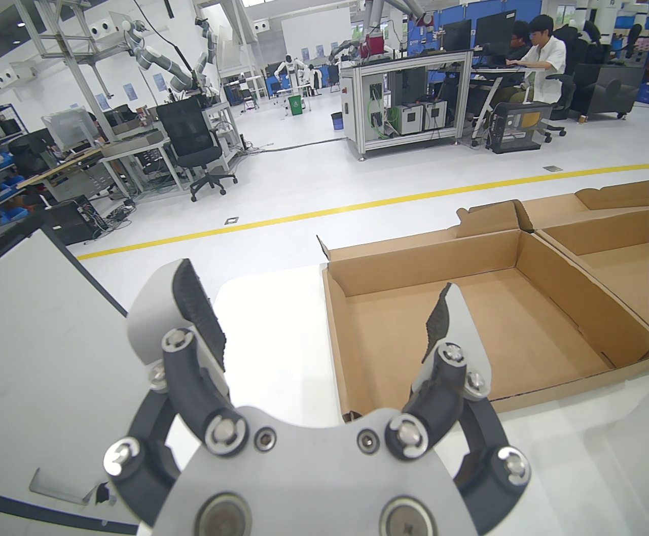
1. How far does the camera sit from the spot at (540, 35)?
1.98 m
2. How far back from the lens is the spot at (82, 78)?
2.97 m
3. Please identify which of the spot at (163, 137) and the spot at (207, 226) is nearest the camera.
The spot at (207, 226)
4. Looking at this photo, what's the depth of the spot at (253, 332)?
0.39 m
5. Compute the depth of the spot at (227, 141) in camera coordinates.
3.86 m
